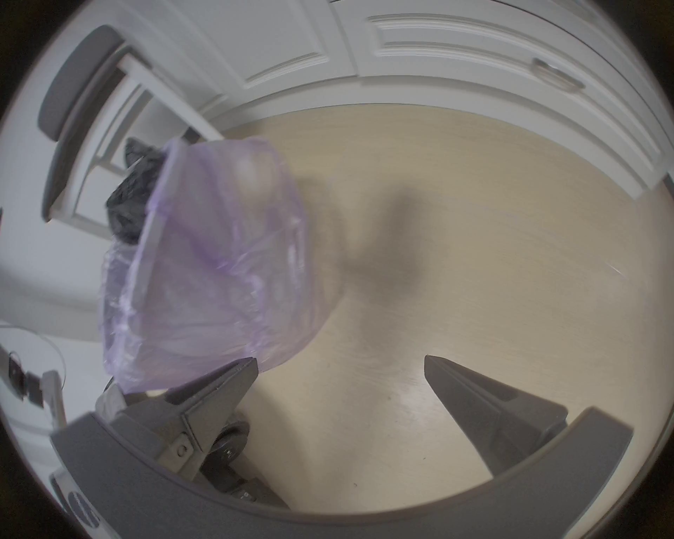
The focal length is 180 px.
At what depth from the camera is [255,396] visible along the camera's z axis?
284mm

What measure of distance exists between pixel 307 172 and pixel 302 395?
42.9 cm

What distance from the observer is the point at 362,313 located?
0.261 metres

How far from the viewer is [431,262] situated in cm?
24.3

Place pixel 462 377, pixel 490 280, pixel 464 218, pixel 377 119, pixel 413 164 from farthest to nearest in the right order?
pixel 377 119 > pixel 413 164 > pixel 464 218 > pixel 490 280 > pixel 462 377

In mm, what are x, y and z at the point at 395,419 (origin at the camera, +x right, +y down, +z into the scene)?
(83, 211, 205)

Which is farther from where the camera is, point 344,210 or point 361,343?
point 344,210

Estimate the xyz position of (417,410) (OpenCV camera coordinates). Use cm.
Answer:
(11.1, 19.3, 20.0)

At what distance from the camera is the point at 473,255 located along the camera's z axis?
0.223 metres

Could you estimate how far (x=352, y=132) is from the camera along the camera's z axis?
353mm

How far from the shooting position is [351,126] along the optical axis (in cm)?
35.9

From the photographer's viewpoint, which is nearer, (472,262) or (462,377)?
(462,377)

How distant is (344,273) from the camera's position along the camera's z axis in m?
0.285

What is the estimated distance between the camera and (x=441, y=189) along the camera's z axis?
0.852 ft

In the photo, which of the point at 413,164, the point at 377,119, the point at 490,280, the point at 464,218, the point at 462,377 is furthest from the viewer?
the point at 377,119

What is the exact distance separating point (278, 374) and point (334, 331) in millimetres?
132

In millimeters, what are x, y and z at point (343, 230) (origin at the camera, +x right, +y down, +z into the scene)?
(11, -67, 304)

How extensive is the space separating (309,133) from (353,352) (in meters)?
0.504

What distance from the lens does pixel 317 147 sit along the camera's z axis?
37.6 centimetres

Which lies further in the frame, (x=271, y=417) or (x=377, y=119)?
(x=377, y=119)

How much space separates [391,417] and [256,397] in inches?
9.63

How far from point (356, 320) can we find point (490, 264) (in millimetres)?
213

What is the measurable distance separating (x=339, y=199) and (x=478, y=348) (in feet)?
1.058
